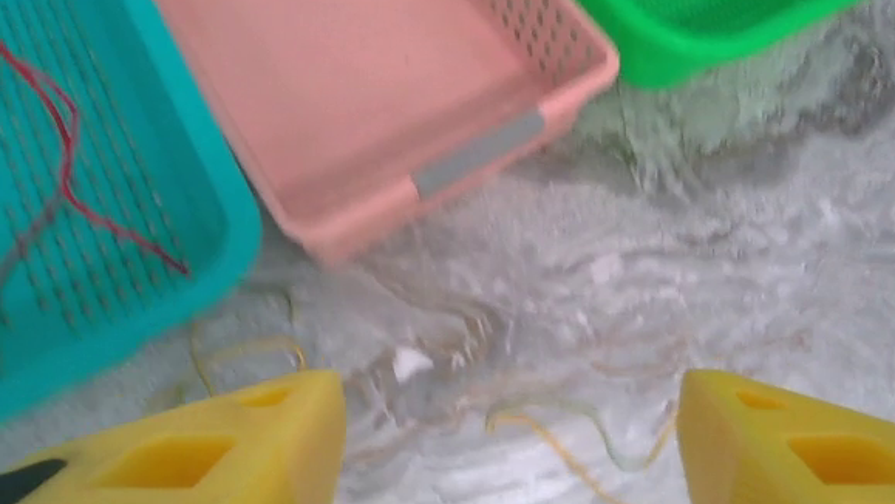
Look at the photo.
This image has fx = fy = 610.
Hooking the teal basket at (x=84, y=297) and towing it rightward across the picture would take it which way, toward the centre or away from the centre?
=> toward the centre
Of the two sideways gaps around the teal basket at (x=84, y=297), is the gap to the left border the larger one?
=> no
